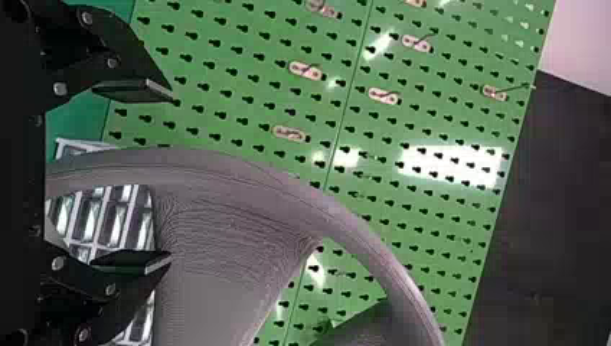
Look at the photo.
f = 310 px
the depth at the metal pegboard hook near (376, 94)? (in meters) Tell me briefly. 0.749 m from the camera.
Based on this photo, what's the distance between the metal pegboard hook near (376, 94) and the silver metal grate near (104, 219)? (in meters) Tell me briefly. Best guess: 0.621 m.
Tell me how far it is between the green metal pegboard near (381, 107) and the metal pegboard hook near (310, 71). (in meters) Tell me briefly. Roughly 0.191 m in a straight line.
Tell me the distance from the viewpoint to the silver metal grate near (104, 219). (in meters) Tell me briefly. About 0.516 m.
